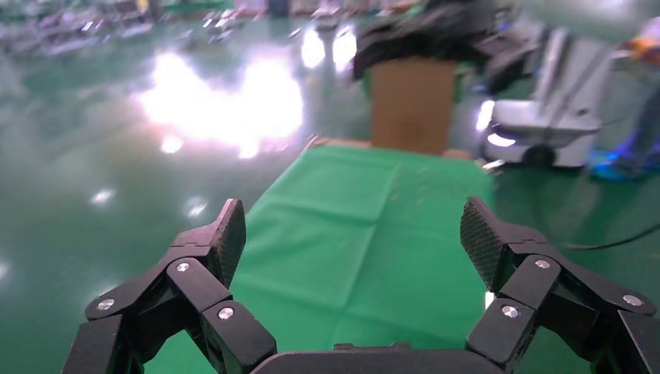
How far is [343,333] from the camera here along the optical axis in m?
0.583

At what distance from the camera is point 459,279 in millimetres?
695

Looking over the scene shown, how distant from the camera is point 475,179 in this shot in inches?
39.56

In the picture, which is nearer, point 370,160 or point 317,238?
point 317,238

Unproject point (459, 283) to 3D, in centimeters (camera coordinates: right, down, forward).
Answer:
(26.2, 18.7, 68.7)

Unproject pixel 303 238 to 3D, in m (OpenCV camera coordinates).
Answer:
(-0.060, 0.107, 0.763)

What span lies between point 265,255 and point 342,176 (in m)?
0.359

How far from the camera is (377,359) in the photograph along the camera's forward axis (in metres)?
0.072

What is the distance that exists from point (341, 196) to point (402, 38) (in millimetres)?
621

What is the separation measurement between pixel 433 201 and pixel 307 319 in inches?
19.10

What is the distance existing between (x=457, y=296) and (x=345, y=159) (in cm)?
53.4

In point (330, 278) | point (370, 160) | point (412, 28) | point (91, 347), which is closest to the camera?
point (91, 347)

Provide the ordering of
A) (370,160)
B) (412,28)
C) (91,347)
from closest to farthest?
(91,347), (412,28), (370,160)

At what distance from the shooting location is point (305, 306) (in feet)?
2.034

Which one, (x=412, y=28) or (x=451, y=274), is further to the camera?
(x=451, y=274)

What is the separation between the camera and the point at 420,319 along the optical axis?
2.011 feet

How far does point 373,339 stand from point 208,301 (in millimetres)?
544

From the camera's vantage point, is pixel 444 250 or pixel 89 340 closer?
pixel 89 340

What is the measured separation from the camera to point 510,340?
7.6 cm

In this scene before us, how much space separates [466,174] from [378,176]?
274mm

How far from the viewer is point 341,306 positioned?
62.5cm

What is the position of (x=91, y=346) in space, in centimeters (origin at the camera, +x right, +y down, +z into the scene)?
(-5.6, 3.6, 7.8)

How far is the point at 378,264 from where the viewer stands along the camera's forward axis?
2.345ft
